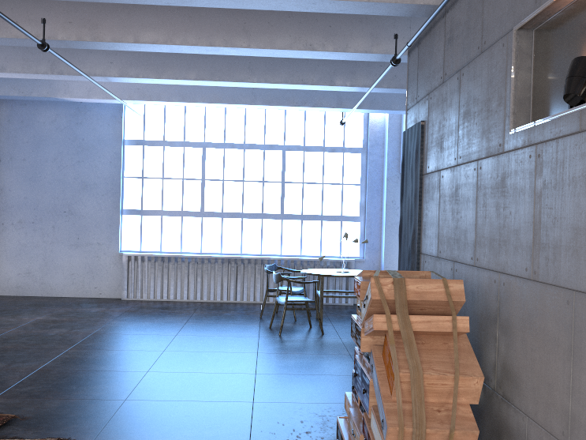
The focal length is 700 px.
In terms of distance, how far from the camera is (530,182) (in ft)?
11.8

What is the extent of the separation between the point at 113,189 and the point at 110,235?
0.86 m

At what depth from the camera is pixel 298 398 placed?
6.24 m

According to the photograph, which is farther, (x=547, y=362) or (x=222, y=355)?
(x=222, y=355)

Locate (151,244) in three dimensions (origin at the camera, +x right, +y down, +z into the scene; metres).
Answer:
(-2.68, 0.47, 13.33)

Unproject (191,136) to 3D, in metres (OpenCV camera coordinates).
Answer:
(-1.94, -1.59, 13.35)

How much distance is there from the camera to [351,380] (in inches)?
275

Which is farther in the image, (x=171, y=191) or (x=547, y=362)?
(x=171, y=191)

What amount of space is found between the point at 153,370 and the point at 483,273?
4.09m

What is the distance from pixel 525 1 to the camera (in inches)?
148

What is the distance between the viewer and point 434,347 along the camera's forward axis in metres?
3.78

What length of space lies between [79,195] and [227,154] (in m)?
2.87

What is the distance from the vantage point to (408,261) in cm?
644

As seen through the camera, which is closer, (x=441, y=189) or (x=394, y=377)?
(x=394, y=377)

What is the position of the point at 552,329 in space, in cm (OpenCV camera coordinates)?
(122, 52, 327)

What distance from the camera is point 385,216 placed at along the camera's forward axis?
13.0 meters

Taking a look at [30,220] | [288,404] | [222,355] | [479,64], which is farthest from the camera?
[30,220]

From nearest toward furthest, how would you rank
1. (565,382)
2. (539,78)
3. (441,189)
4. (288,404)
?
1. (565,382)
2. (539,78)
3. (441,189)
4. (288,404)

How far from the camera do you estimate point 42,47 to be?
710cm

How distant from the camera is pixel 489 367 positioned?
4.18 meters

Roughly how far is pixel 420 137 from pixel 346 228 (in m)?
7.32

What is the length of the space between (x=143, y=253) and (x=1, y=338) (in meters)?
4.57

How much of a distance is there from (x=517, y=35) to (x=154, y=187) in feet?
33.5
